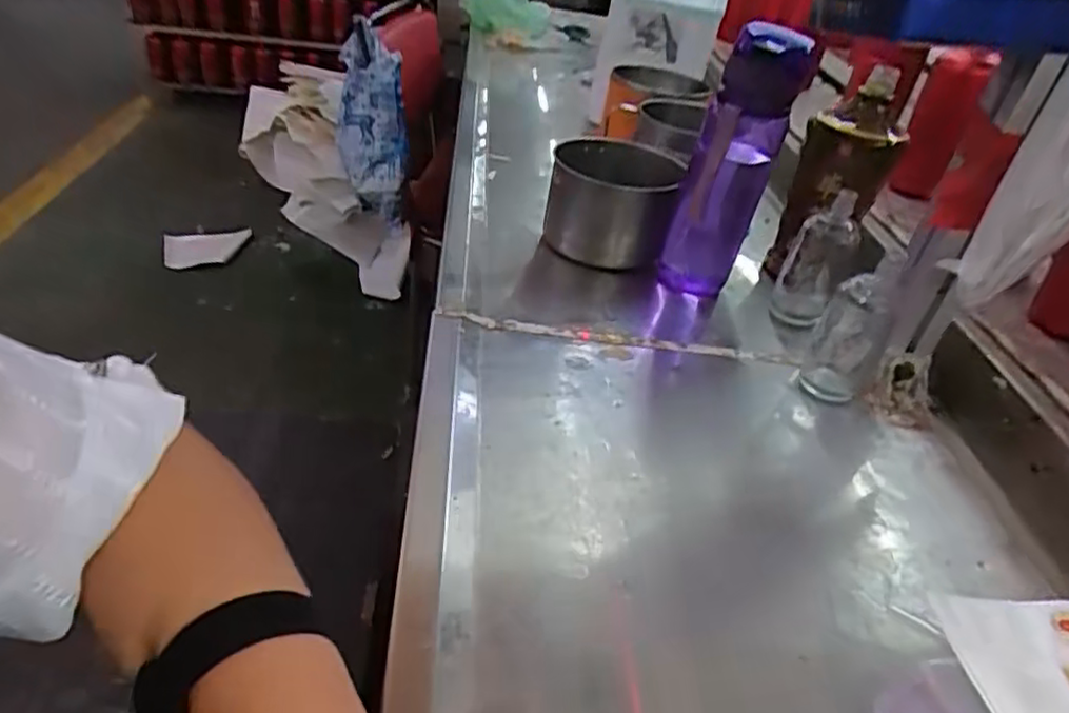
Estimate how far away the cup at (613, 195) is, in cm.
72.9
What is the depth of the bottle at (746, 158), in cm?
65.5
